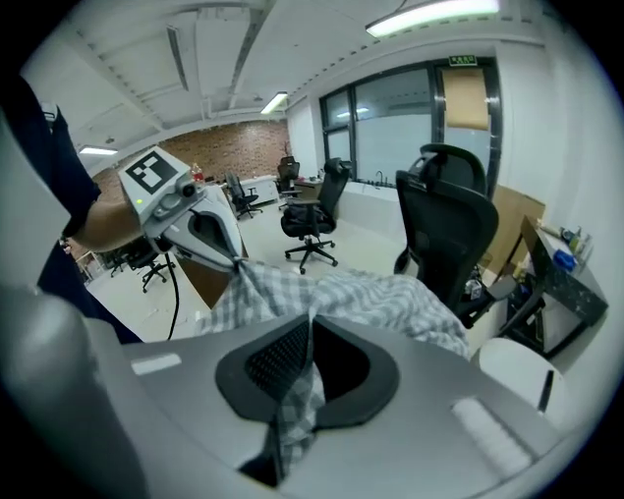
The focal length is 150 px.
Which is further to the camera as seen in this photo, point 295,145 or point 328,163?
point 295,145

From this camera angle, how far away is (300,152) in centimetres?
368.4

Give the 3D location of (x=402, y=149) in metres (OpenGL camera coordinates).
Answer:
(1.476, 1.612, -1.911)

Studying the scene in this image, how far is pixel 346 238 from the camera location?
2141 millimetres

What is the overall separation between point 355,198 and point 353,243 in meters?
0.780

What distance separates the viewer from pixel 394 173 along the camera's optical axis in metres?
2.219

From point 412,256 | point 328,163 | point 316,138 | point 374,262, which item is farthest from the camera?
point 316,138

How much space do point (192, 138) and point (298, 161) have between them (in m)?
2.971

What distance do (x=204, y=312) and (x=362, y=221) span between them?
2434 mm

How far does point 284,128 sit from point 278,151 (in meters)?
0.766

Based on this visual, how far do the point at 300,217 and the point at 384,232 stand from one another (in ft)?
4.299

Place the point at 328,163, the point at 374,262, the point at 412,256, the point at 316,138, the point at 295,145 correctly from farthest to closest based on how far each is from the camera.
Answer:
the point at 295,145 > the point at 316,138 > the point at 374,262 > the point at 328,163 > the point at 412,256

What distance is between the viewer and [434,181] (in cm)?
34.8

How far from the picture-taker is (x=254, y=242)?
7.627 feet

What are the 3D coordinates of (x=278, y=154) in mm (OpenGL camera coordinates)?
(-1001, 2826, -3913)

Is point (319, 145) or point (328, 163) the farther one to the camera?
point (319, 145)

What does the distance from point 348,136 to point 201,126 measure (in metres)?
3.635

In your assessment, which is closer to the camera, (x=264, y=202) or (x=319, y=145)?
(x=319, y=145)

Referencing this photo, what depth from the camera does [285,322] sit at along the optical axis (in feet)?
0.298

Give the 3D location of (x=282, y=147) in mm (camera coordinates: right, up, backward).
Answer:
(-888, 3043, -3872)

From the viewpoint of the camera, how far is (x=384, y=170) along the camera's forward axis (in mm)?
2345

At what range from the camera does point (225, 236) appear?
189 millimetres

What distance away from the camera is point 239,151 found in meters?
3.370
